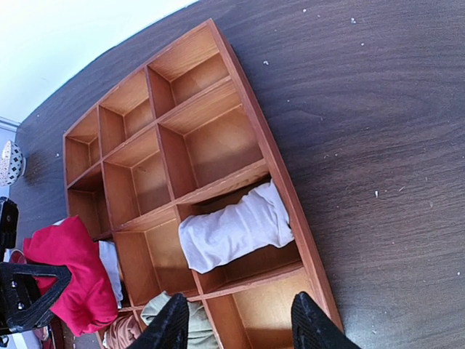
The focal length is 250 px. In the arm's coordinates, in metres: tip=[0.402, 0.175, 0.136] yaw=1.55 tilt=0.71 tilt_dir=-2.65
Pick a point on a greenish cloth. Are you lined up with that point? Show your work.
Greenish cloth: pixel (200, 337)
Spot straight below the gripper: (282, 270)
Error right in the image ~ -0.080 m
Error up in the image ~ -0.076 m
Image right, in the arm's axes = (cos(yaw), sin(yaw)) = (cos(1.55), sin(1.55)) = (0.021, 1.000)
Image up, in the arm's axes = (-sin(yaw), cos(yaw)) = (-1.000, 0.021)
Move = error right * image right + error up * image up = -0.080 * (0.021, 1.000) + (-0.076) * (-1.000, 0.021) = (0.074, -0.082) m
New position = tip + move = (0.402, 0.175) + (0.074, -0.082) = (0.476, 0.093) m
Length of the move = sqrt(0.074**2 + (-0.082)**2) = 0.110 m
Lined up (within 0.02 m)? 0.110 >= 0.02, so no
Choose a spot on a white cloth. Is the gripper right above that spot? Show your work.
White cloth: pixel (216, 238)
Spot straight below the gripper: (282, 270)
Error right in the image ~ -0.050 m
Error up in the image ~ 0.024 m
Image right, in the arm's axes = (cos(yaw), sin(yaw)) = (cos(1.55), sin(1.55)) = (0.021, 1.000)
Image up, in the arm's axes = (-sin(yaw), cos(yaw)) = (-1.000, 0.021)
Move = error right * image right + error up * image up = -0.050 * (0.021, 1.000) + 0.024 * (-1.000, 0.021) = (-0.025, -0.049) m
New position = tip + move = (0.402, 0.175) + (-0.025, -0.049) = (0.377, 0.126) m
Length of the move = sqrt((-0.025)**2 + (-0.049)**2) = 0.055 m
Lined up (within 0.02 m)? 0.055 >= 0.02, so no
